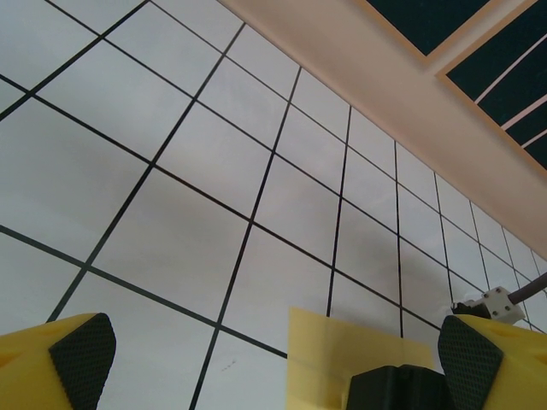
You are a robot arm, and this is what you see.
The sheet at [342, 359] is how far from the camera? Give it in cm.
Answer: 29.6
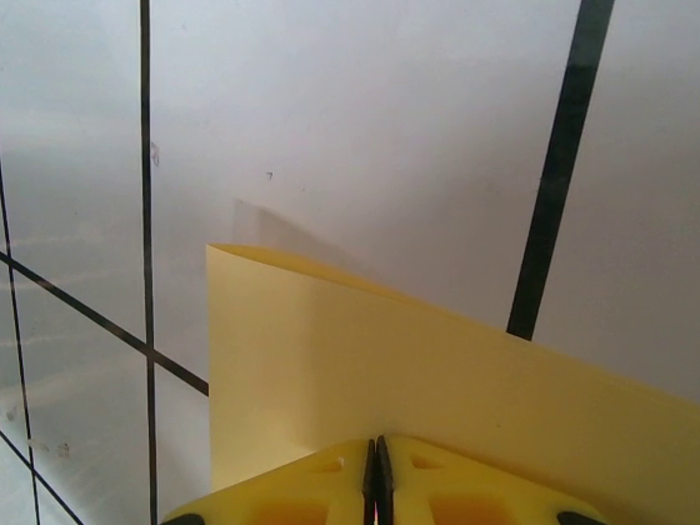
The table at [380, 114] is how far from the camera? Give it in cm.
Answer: 8.1
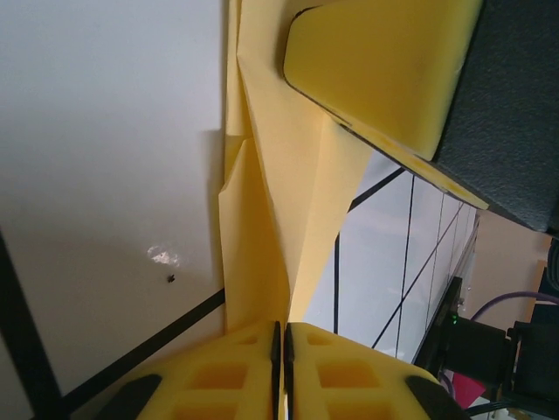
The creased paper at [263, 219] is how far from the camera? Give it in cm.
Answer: 8.8
